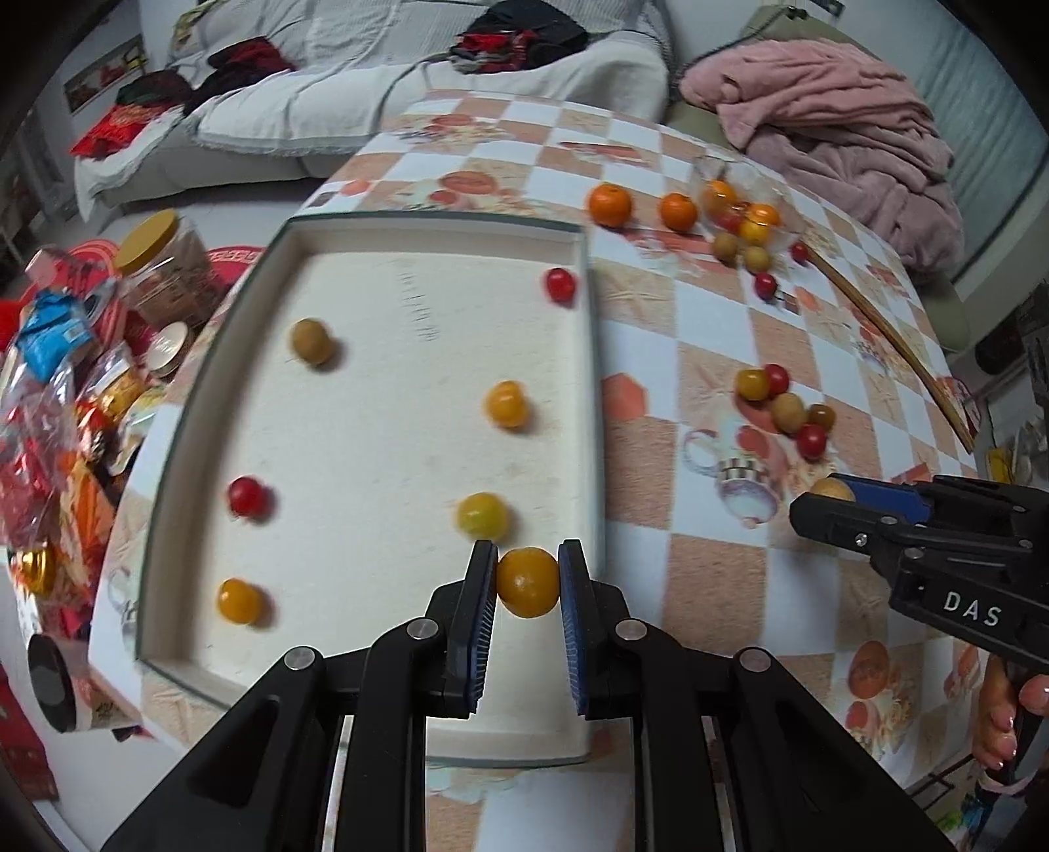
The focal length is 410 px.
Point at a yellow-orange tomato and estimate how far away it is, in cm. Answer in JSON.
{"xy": [528, 584], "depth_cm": 11.1}
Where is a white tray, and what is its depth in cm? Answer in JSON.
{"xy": [594, 394], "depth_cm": 18.4}
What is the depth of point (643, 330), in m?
0.247
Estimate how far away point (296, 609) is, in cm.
15.4
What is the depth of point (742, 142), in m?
0.527
